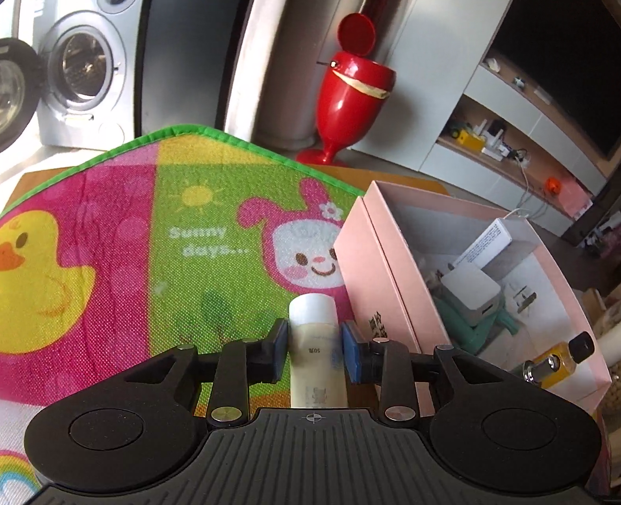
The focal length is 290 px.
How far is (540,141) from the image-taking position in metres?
1.372

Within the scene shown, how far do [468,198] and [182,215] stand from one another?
1.824 m

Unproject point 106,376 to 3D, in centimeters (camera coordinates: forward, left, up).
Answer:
(11.7, 10.7, -6.4)

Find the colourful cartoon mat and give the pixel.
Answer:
(115, 241)

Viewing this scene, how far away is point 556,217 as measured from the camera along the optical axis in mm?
1782

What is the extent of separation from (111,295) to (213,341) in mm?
70

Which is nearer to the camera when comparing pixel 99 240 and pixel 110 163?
pixel 99 240

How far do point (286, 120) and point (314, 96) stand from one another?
16.1 cm

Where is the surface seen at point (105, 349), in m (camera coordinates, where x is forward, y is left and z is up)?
(0.125, 0.111, -0.052)

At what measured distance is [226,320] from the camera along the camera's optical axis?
162 mm

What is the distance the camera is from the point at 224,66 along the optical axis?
80.9 cm

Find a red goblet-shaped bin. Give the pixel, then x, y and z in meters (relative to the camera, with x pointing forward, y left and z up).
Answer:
[351, 88], at (0.881, -0.138, 0.555)

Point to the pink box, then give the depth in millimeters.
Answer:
[385,289], 155 millimeters

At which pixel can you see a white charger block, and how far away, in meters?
(471, 295), 0.190 meters

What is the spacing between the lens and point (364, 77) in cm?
85.3

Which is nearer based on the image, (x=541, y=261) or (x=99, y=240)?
(x=99, y=240)

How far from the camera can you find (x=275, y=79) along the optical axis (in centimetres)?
104.3

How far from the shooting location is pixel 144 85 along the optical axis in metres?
0.819

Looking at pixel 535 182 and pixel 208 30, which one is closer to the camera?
pixel 208 30

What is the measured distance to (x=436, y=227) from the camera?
229 millimetres

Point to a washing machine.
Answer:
(76,72)

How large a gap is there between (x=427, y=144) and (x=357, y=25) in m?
0.804
